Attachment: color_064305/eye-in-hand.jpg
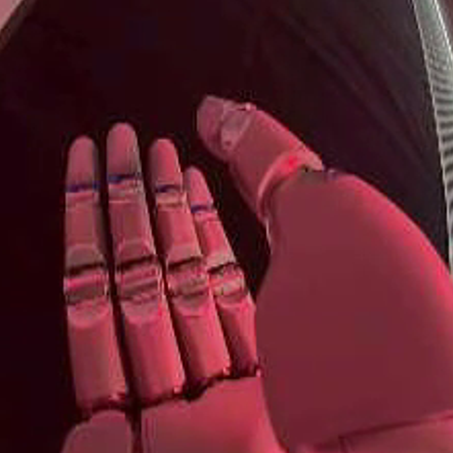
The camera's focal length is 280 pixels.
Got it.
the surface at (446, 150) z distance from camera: 1.40 metres
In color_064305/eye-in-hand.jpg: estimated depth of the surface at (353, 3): 1.17 metres
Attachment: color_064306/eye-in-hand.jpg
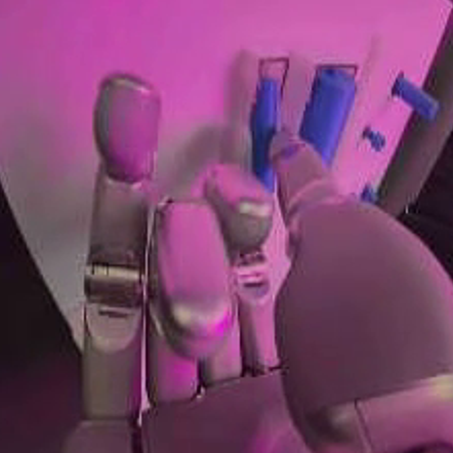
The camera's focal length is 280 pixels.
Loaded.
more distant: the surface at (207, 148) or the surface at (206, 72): The surface at (207, 148)
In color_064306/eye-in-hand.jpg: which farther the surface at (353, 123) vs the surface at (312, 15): The surface at (353, 123)
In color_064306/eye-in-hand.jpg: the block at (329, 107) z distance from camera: 0.14 metres
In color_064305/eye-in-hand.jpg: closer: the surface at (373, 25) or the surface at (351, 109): The surface at (351, 109)
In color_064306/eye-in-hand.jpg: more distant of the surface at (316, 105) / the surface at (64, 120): The surface at (316, 105)
